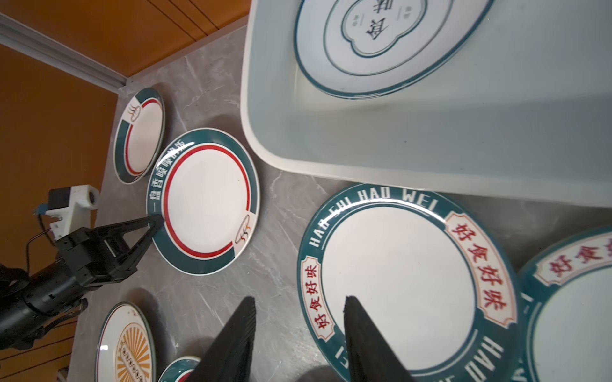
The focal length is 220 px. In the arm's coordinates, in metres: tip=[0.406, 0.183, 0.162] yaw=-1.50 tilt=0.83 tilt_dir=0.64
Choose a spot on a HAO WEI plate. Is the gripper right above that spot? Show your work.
HAO WEI plate: at (394, 247)
Going straight down, the gripper lands at: (369, 264)
Gap right in the picture ~ 0.024 m
Gap up in the picture ~ 0.016 m
Picture right, in the arm's axes = (cos(yaw), sin(yaw)) = (cos(-1.50), sin(-1.50)) = (0.071, -0.997)
Picture up, in the arm's axes = (-sin(yaw), cos(yaw)) = (0.997, 0.071)
Move = gap right * picture right + gap up * picture up = 0.024 * (0.071, -0.997) + 0.016 * (0.997, 0.071) = (0.018, -0.023) m
Target = tip + move = (0.406, 0.183) + (0.018, -0.023) = (0.424, 0.160) m
Length of the move = sqrt(0.018**2 + (-0.023)**2) = 0.029 m
Lined up (within 0.02 m)? 0.029 >= 0.02, so no
